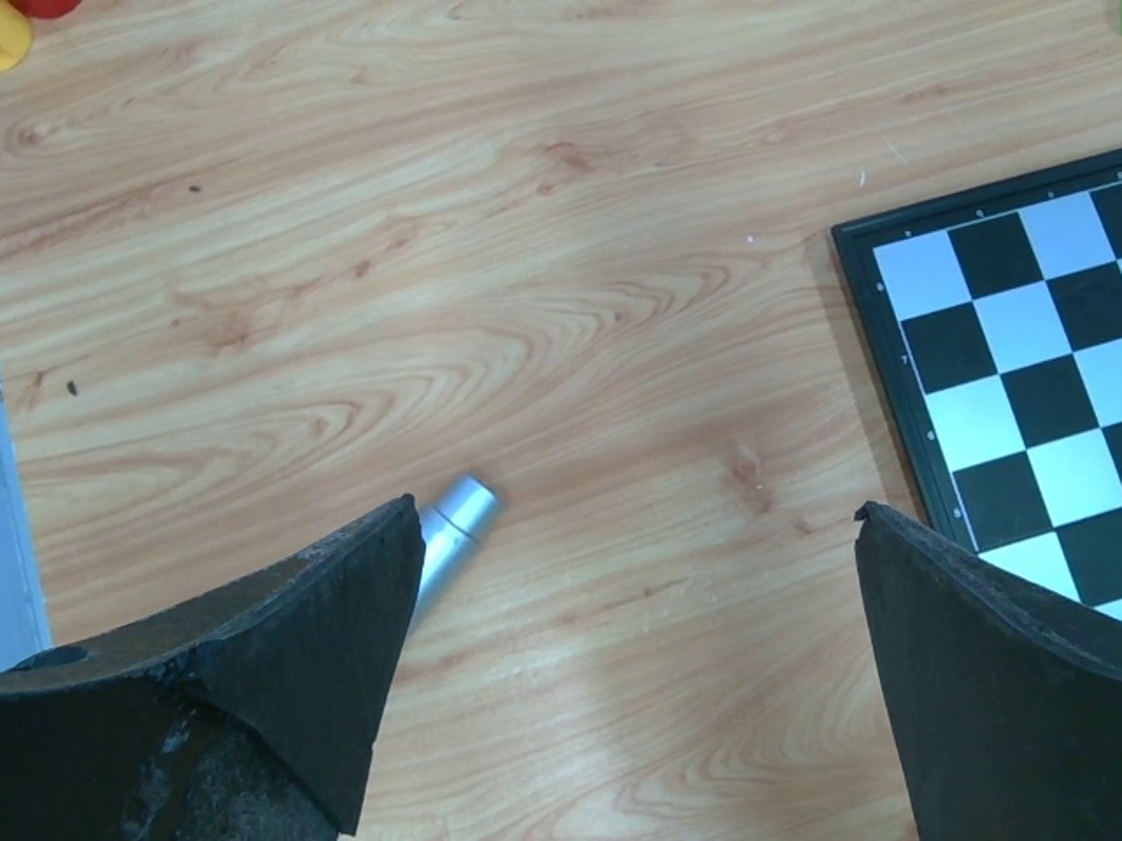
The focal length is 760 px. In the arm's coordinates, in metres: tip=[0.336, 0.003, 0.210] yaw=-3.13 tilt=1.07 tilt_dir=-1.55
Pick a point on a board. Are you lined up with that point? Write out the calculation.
Board: pixel (1115, 307)
Spot straight below the gripper: (651, 545)
Offset right in the picture ≈ 0.211 m
Offset up in the picture ≈ 0.108 m
Picture right, in the arm's axes = (cos(yaw), sin(yaw)) = (cos(-3.13), sin(-3.13)) = (-1.000, -0.012)
Picture up, in the arm's axes = (-sin(yaw), cos(yaw)) = (0.012, -1.000)
Move = offset right × picture right + offset up × picture up = 0.211 × (-1.000, -0.012) + 0.108 × (0.012, -1.000) = (-0.210, -0.111) m
New position = tip + move = (0.336, 0.003) + (-0.210, -0.111) = (0.126, -0.108) m
Distance to move = √((-0.210)² + (-0.111)²) = 0.238 m
Lined up (within 0.02 m)? 0.238 ≥ 0.02, so no
